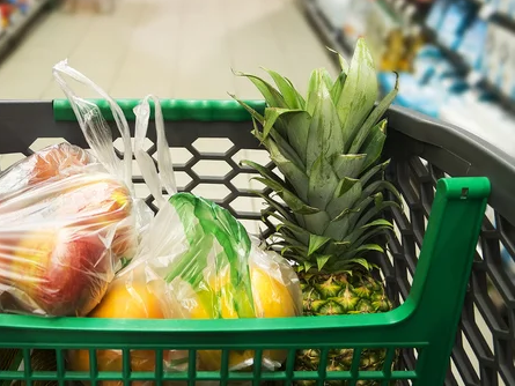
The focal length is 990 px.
Which one is more distant from the lens: the spot at (460, 257) or the pineapple crown leaves?
(A) the spot at (460, 257)
(B) the pineapple crown leaves
(B)
How far from the camera would you say the clear plastic bag at pixel (48, 225) is?
(A) 95.2 cm
(B) 45.1 cm
(A)
Give me the depth of the spot at (39, 199).
(A) 186.6 cm
(B) 56.0 cm
(C) 340.6 cm
(D) 102.3 cm
(D)
How far apart are the clear plastic bag at pixel (48, 225) and the pineapple crown leaves at pixel (325, 164) in real space, point to point?
(A) 4.8 cm
(B) 8.9 cm
(C) 29.7 cm
(D) 16.2 cm
(C)
For this image, determine the depth of the spot at (450, 311).
(A) 90.4 cm
(B) 50.3 cm
(C) 291.7 cm
(D) 162.4 cm
(A)
How far are the spot at (63, 265) and the spot at (450, 311) from each other?
(A) 18.3 cm
(B) 35.9 cm
(C) 9.3 cm
(D) 4.7 cm
(B)
